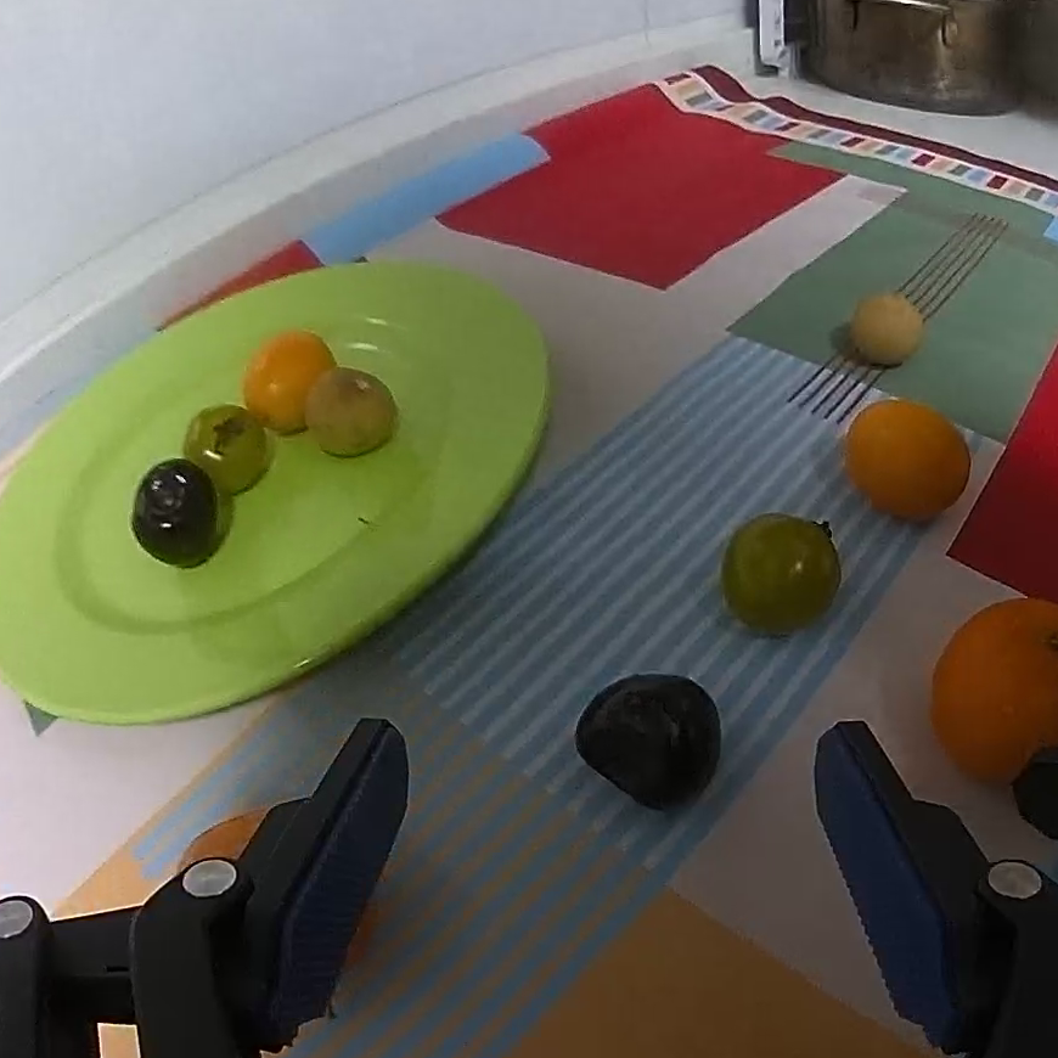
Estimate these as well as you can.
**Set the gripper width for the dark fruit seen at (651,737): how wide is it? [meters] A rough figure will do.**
0.03 meters.

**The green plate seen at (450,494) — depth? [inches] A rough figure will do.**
8 inches.

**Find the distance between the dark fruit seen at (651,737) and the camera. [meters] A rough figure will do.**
0.14 meters.

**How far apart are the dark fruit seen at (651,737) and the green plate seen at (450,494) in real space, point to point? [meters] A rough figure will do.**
0.09 meters.

